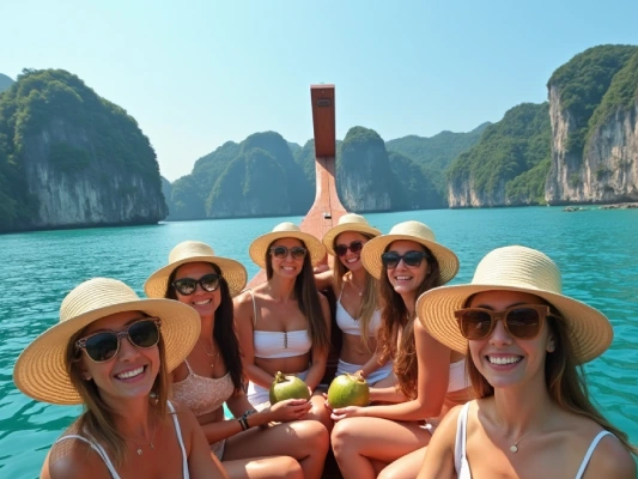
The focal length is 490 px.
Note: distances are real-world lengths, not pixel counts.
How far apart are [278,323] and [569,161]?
3368 inches

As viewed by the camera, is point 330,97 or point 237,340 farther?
point 330,97

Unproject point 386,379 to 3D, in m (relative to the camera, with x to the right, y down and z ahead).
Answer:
(0.38, 0.79, 2.78)

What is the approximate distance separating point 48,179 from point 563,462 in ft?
231

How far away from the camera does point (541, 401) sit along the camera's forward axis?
142cm

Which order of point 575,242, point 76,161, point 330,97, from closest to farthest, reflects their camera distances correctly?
point 330,97 → point 575,242 → point 76,161

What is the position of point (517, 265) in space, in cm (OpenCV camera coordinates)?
(56, 7, 138)

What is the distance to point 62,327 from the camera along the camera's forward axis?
1.47 metres

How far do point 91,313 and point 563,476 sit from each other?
1395 millimetres

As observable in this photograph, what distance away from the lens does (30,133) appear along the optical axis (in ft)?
204

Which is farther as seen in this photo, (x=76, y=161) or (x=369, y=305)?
(x=76, y=161)

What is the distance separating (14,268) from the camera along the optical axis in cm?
1926

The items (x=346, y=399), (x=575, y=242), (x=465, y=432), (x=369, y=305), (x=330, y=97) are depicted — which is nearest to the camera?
(x=465, y=432)

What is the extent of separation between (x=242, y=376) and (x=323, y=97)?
3.85m

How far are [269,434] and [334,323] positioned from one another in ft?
3.48

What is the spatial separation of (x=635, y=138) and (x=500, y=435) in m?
74.7

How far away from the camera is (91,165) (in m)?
68.1

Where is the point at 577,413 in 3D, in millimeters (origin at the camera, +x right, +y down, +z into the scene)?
(718, 484, 1373)

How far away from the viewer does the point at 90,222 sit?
218 feet

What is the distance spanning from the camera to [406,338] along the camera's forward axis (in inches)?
95.7

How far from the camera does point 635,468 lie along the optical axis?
122 centimetres

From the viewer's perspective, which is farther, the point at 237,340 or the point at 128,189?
the point at 128,189

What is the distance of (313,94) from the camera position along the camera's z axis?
5609 mm
